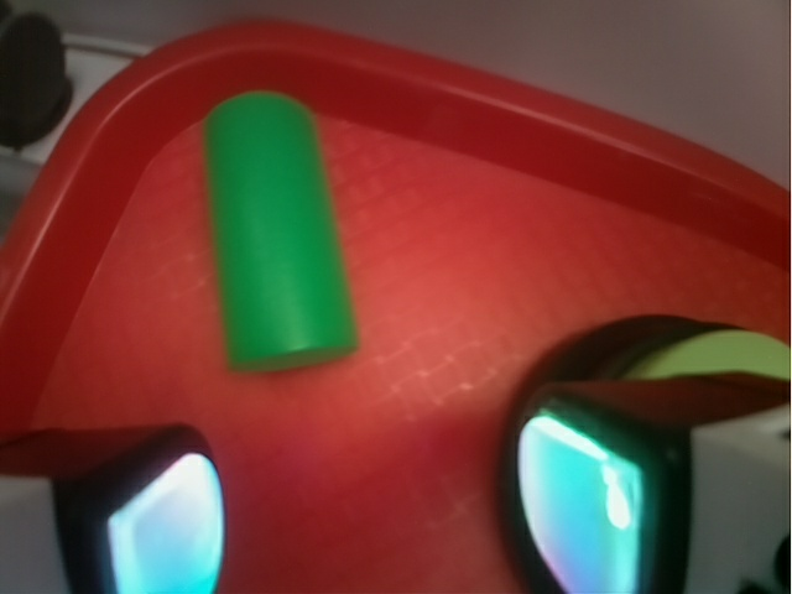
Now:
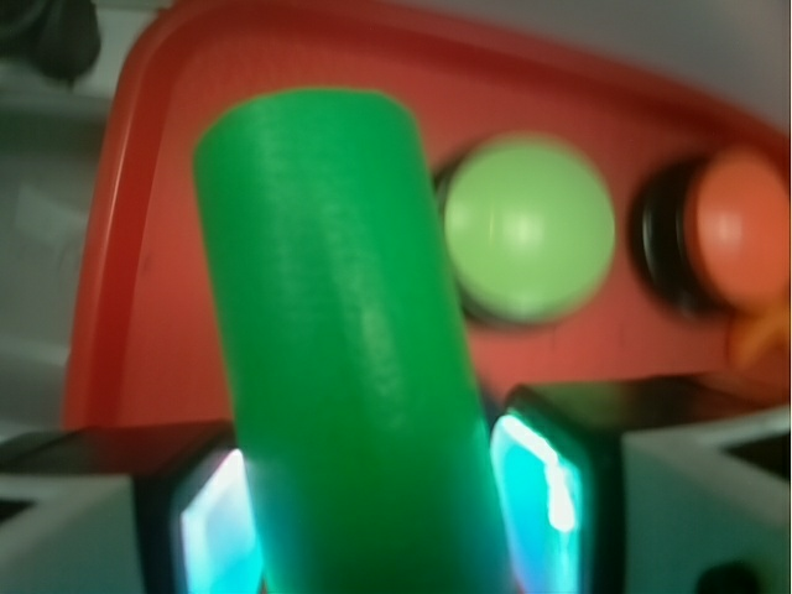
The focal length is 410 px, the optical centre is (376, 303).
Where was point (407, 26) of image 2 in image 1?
[484, 149]
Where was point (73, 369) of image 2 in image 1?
out of view
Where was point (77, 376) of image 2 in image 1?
out of view
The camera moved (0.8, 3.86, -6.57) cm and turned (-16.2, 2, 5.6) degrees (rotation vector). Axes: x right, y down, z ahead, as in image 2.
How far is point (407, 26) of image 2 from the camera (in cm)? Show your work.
Match in image 1: (484, 149)
Lens distortion: too large to triangulate
Depth ≈ 16.3 cm
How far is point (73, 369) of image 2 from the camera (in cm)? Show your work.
Match in image 1: out of view, so can't triangulate
Depth ≈ 15.2 cm
